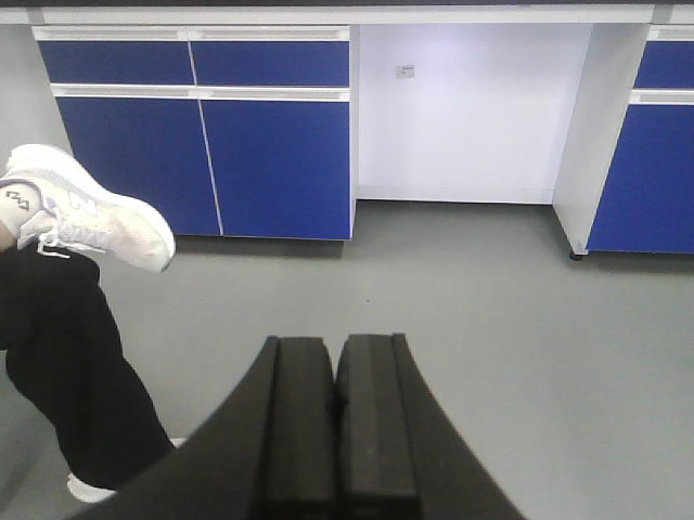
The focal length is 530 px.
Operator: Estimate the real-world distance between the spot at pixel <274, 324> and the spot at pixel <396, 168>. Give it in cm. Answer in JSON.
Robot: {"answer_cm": 71.2}
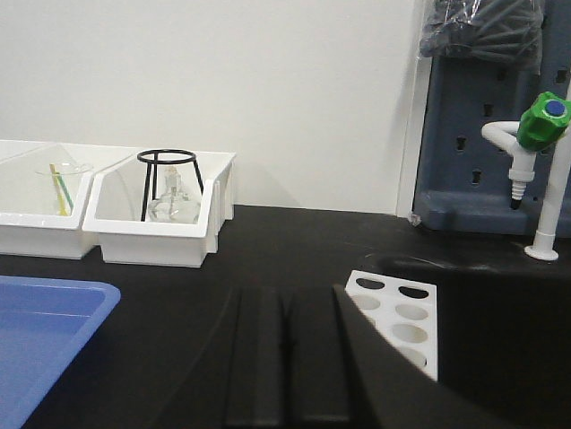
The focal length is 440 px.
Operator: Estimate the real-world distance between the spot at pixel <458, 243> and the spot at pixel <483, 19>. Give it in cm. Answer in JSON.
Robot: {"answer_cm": 32.7}
